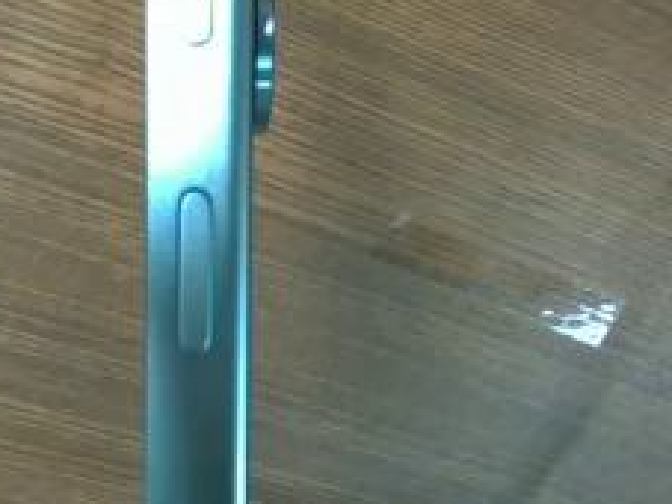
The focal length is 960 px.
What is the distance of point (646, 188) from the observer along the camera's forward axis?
335 millimetres

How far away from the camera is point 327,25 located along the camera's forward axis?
0.945 feet

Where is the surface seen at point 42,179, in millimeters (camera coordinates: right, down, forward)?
(-85, -21, 269)

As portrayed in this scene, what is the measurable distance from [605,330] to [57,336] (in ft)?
0.603

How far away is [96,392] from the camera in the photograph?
28.8 cm

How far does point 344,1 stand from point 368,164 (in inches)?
1.96

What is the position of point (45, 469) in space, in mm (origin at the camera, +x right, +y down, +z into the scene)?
(-90, 67, 288)

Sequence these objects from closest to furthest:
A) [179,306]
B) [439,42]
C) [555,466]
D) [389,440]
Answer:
[179,306]
[439,42]
[389,440]
[555,466]

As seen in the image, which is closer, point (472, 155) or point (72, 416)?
point (72, 416)

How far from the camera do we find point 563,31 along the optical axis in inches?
12.34

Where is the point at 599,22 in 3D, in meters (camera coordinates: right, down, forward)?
(0.082, -0.073, 0.317)

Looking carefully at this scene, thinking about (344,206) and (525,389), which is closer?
(344,206)

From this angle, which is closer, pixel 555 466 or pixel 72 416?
pixel 72 416

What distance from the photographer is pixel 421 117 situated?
0.997 feet

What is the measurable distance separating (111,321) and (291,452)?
0.074 metres

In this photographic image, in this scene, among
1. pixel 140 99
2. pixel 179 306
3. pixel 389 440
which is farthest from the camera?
pixel 389 440

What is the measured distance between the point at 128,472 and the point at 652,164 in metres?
0.199

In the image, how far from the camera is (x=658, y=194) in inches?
13.27

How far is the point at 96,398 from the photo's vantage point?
28.9 centimetres

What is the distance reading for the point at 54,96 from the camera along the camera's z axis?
0.266 meters

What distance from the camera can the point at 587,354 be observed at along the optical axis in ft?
1.122

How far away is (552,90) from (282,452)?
0.144 m

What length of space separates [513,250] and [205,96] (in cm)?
26.4
